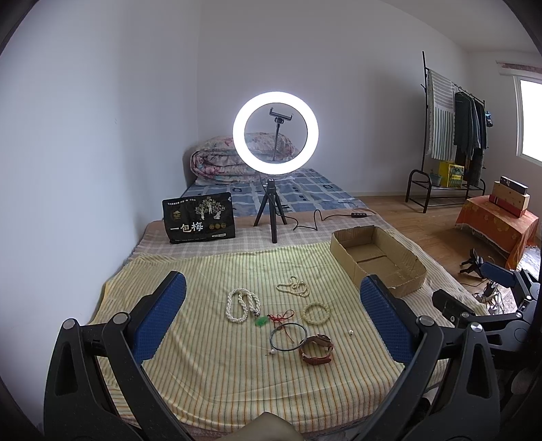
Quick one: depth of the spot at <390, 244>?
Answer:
0.54 metres
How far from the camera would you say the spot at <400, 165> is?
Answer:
1.97 metres
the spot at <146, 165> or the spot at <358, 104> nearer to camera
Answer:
the spot at <146, 165>
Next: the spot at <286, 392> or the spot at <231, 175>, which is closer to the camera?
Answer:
the spot at <286, 392>
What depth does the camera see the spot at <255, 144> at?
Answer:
1.28 metres
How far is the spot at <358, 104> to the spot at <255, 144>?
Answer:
1.19 metres
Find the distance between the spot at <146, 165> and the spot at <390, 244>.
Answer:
0.91 metres
